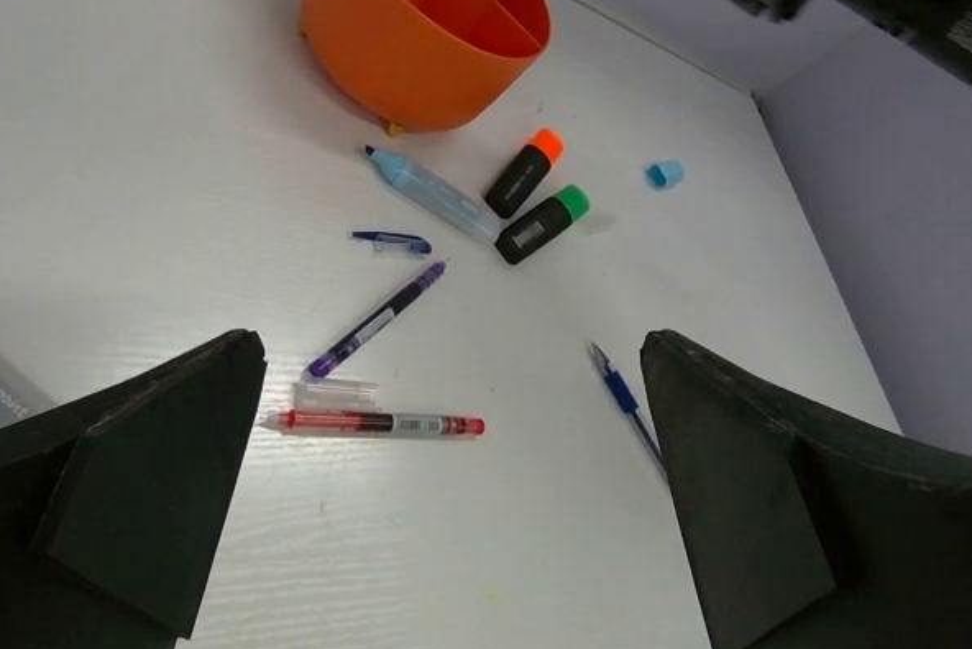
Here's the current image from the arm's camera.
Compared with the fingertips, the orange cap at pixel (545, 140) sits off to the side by 6 centimeters to the right.
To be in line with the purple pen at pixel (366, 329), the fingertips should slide 5 centimeters to the left.
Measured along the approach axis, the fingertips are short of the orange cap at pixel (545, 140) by 31 centimeters.
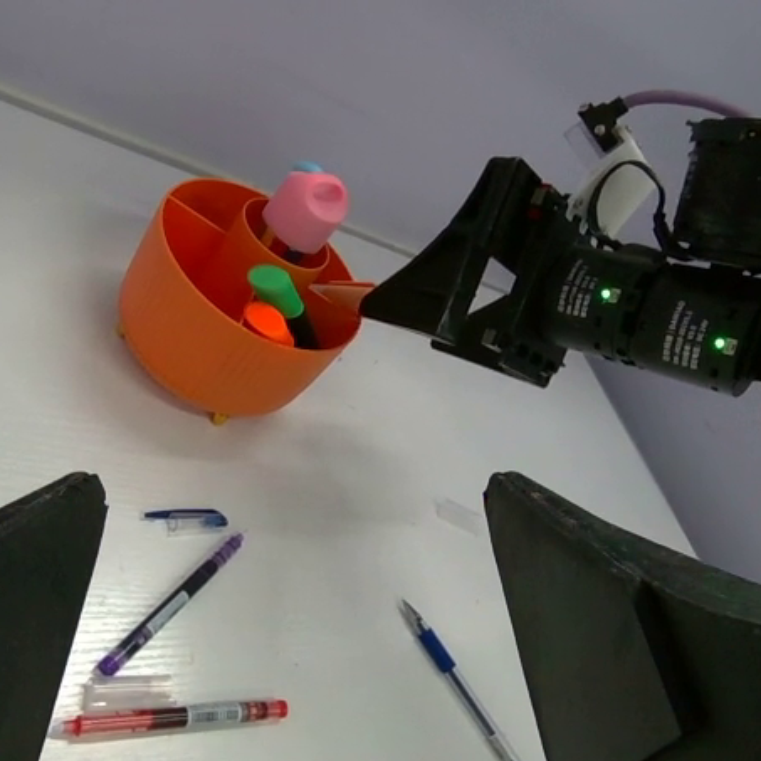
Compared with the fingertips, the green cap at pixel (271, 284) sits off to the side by 2 centimeters to the left.
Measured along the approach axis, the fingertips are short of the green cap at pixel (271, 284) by 22 centimeters.
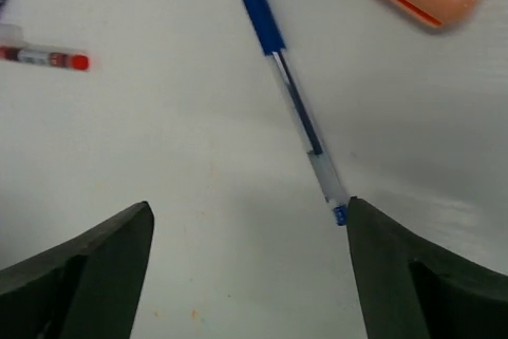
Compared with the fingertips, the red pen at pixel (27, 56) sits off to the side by 15 centimeters to the left.
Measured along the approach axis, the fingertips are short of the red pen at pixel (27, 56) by 14 centimeters.
